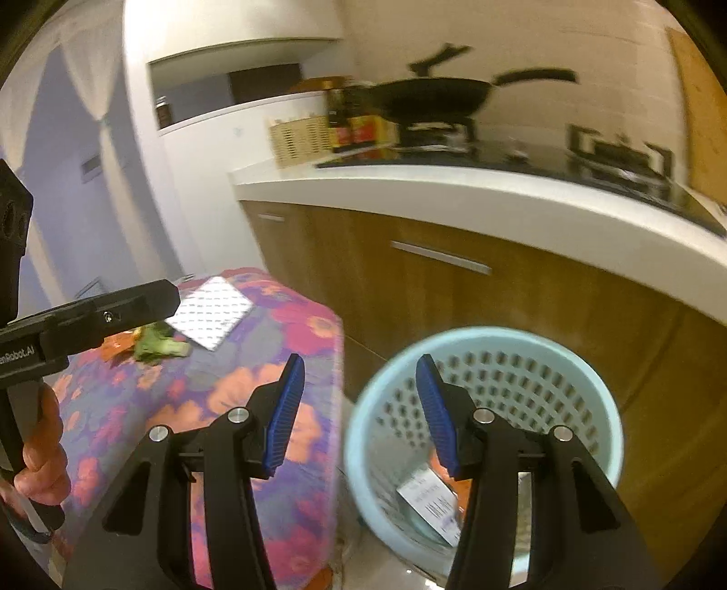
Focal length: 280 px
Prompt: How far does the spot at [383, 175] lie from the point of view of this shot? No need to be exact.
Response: 34 cm

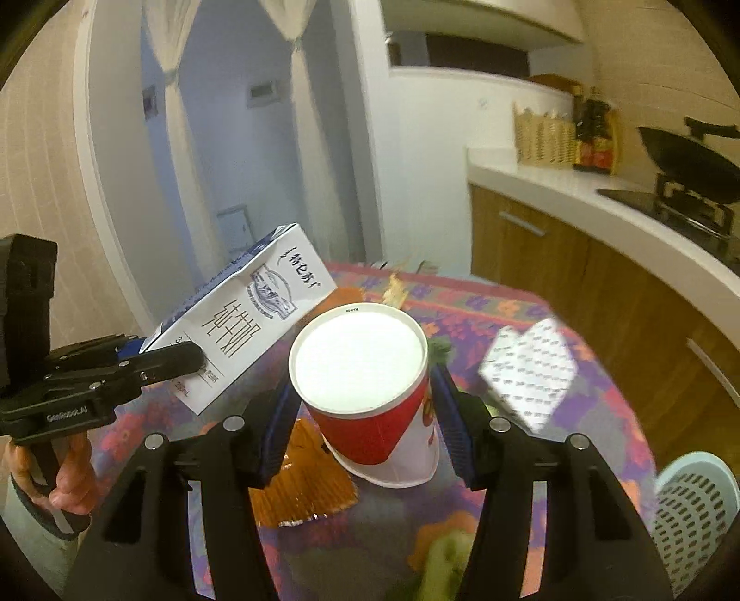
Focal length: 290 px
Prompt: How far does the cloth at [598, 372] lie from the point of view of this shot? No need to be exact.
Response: 20 cm

